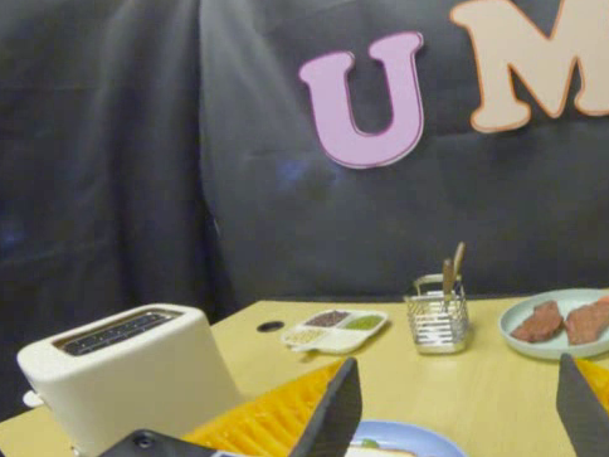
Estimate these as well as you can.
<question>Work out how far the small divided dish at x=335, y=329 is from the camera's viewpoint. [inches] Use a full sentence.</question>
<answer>The small divided dish at x=335, y=329 is at a depth of 28.1 inches.</answer>
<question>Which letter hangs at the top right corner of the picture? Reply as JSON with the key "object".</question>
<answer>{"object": "letter M"}</answer>
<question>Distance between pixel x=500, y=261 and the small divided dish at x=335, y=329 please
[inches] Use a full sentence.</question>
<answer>Taking depth into account, pixel x=500, y=261 and the small divided dish at x=335, y=329 are 15.7 inches apart.</answer>
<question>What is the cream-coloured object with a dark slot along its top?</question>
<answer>It is a toaster.</answer>
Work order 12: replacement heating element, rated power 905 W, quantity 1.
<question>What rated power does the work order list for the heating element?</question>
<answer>905 W</answer>
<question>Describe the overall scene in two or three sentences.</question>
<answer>A light wooden table set with kitchen items and food stands in front of a dark cloth backdrop decorated with large cut-out letters. Several dishes and a small metal basket are on the table, along with a cream-coloured appliance. Parts of a black and orange gripper reach in from the bottom of the view.</answer>
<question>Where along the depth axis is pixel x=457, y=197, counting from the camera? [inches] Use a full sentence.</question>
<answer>Pixel x=457, y=197 appears at a camera distance of 33.0 inches.</answer>
